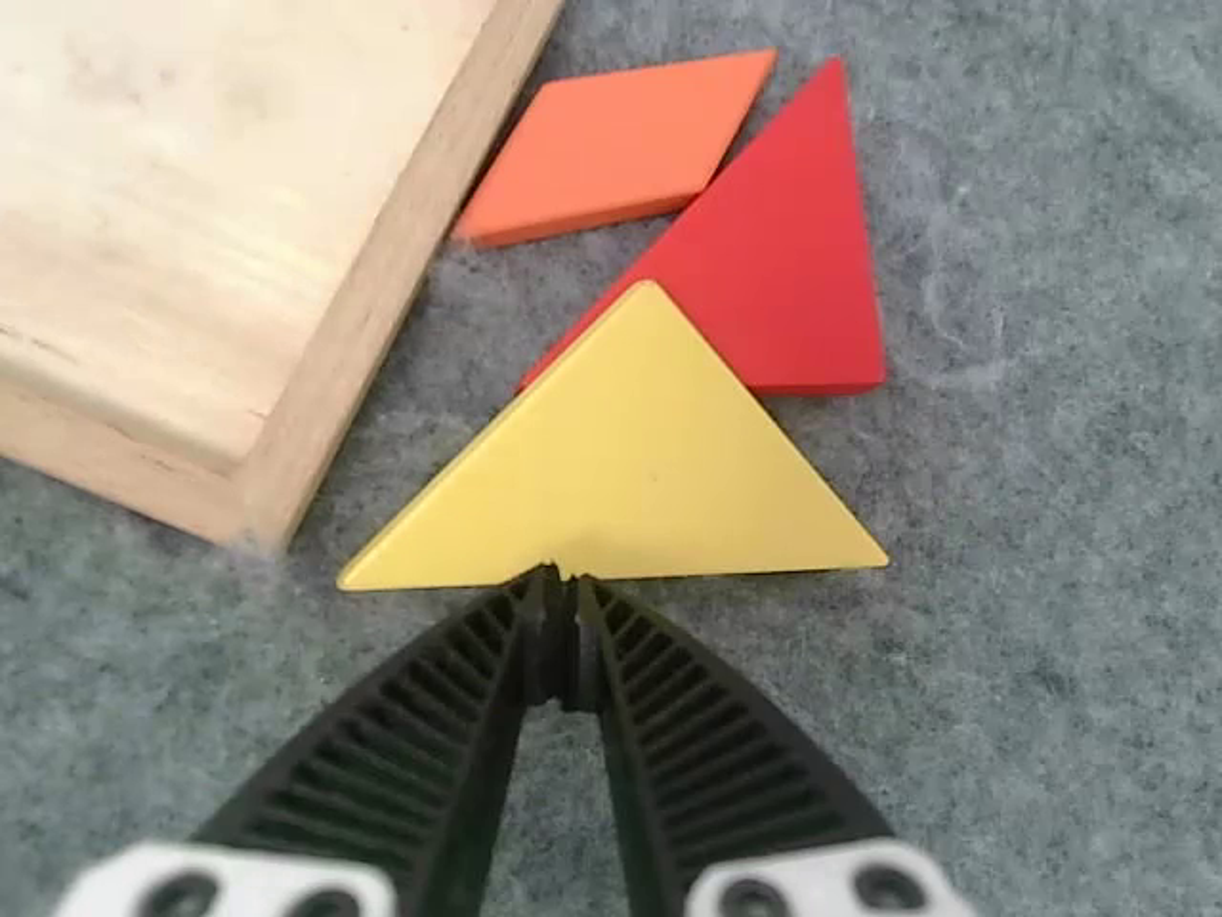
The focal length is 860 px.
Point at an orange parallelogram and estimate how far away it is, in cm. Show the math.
Position in the image: (615, 144)
Edges: (600, 73), (629, 220)
Apparent span = √((629 - 600)² + (220 - 73)²) = 150 px
True span ≈ 2.7 cm
Distance from the camera = focal length × true span / apparent span = 860 × 2.7 / 150 = 15.5 cm
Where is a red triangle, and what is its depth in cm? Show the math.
Position in the image: (774, 258)
Edges: (677, 220), (857, 393)
Apparent span = √((857 - 677)² + (393 - 220)²) = 250 px
True span ≈ 4.6 cm
Distance from the camera = focal length × true span / apparent span = 860 × 4.6 / 250 = 15.8 cm
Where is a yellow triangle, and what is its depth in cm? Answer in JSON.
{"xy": [621, 461], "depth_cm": 14.0}
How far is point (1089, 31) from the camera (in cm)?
20.5
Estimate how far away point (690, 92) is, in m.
0.16
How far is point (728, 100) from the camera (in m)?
0.16
